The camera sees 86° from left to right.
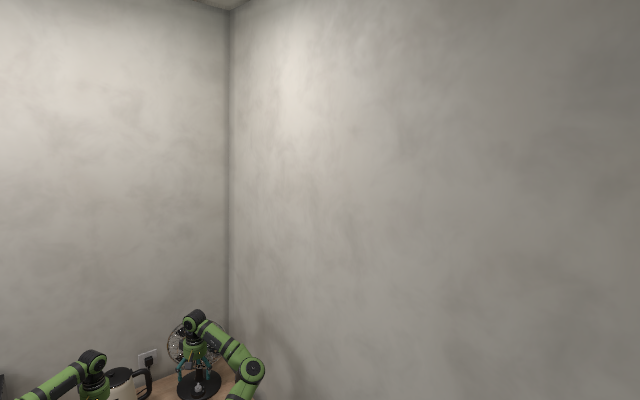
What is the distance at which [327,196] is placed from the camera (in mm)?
1149

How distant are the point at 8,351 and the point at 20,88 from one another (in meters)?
0.991

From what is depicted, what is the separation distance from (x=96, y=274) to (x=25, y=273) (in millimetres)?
231

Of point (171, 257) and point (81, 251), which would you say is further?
point (171, 257)

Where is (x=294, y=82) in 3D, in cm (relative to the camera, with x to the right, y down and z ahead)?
(-9.2, -42.4, 123.2)

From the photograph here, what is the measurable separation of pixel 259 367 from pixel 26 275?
96.5cm

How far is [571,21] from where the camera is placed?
0.594m

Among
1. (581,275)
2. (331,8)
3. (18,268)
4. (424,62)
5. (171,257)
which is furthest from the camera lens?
(171,257)

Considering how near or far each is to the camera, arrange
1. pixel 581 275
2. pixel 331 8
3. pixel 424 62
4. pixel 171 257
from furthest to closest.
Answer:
pixel 171 257, pixel 331 8, pixel 424 62, pixel 581 275

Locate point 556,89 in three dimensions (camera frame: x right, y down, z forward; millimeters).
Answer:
(429, -200, 620)

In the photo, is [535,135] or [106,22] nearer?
[535,135]

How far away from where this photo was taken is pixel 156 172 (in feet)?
4.974

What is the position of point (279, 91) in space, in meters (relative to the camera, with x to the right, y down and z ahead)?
(-0.155, -0.416, 1.312)

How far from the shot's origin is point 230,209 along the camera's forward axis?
176.0 centimetres

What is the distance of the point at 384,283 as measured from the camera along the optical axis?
38.86 inches

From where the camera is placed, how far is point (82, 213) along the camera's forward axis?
1373mm

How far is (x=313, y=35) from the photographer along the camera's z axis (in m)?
1.127

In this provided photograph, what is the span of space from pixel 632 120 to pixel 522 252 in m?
0.289

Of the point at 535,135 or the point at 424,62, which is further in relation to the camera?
the point at 424,62

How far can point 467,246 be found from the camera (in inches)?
30.72

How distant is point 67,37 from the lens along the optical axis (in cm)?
123.1

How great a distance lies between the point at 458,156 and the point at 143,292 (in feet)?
4.902

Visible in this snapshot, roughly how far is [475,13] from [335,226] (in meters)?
0.690
